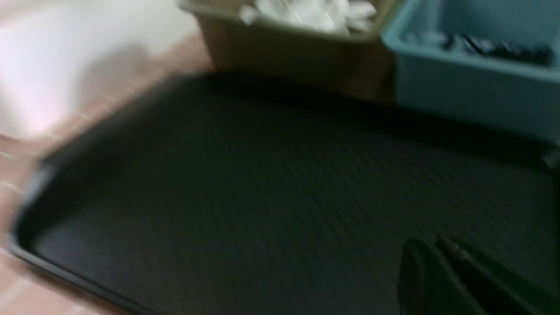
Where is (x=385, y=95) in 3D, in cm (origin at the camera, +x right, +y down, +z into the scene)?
(12.0, -8.6, 49.0)

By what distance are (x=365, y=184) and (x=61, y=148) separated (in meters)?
0.265

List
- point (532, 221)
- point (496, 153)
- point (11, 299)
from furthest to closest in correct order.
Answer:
1. point (496, 153)
2. point (532, 221)
3. point (11, 299)

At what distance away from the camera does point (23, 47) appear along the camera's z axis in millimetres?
337

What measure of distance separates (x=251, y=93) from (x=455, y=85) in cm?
21.7

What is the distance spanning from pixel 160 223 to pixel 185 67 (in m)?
0.262

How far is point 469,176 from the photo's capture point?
370 millimetres

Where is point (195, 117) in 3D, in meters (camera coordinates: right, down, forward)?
(-0.099, -0.050, 0.422)

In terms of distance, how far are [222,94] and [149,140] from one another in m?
0.106

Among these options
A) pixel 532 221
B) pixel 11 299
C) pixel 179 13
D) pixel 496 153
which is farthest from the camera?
pixel 179 13

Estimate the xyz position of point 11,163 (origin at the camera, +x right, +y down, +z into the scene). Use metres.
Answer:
(-0.251, -0.001, 0.360)

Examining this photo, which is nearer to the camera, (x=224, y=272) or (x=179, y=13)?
(x=224, y=272)

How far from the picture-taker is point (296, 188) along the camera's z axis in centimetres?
35.0

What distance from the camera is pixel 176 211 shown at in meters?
0.327

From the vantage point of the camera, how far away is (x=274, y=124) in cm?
42.0

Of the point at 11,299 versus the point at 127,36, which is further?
the point at 127,36

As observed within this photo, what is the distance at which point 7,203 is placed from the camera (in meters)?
0.318

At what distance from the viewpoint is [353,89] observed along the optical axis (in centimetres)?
50.2

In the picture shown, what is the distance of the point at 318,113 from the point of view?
0.438 meters

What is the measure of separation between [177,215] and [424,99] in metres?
0.266

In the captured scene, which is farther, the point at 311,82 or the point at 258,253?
the point at 311,82

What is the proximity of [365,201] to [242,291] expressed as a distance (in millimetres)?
130

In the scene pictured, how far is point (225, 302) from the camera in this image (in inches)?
10.57
